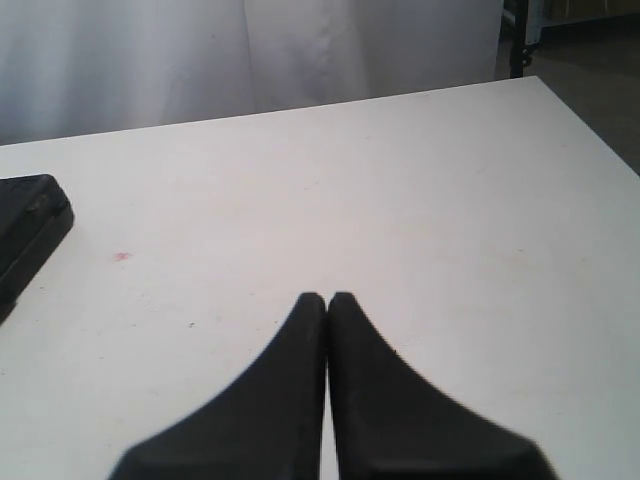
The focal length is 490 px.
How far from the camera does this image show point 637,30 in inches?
110.92

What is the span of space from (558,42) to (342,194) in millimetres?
2854

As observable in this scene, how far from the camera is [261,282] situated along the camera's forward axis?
15.75 inches

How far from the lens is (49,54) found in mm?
800

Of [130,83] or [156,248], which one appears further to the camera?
[130,83]

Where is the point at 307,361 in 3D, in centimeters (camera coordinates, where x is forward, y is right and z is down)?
(8.4, -0.2, 2.4)

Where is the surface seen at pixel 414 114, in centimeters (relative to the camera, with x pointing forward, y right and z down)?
(61.9, 12.0, -13.3)

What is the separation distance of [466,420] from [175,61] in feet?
2.74

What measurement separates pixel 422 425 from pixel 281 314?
1.024ft

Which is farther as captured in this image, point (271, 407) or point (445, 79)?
point (445, 79)

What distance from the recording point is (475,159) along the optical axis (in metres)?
0.51

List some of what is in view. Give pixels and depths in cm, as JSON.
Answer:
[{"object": "table", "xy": [420, 179], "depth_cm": 49.4}]

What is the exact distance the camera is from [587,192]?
44.3cm

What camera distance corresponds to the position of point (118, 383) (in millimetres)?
336

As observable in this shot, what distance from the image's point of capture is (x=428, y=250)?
40.6cm

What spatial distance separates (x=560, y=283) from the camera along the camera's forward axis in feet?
1.18

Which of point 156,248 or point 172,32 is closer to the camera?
point 156,248

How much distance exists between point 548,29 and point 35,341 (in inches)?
128.86
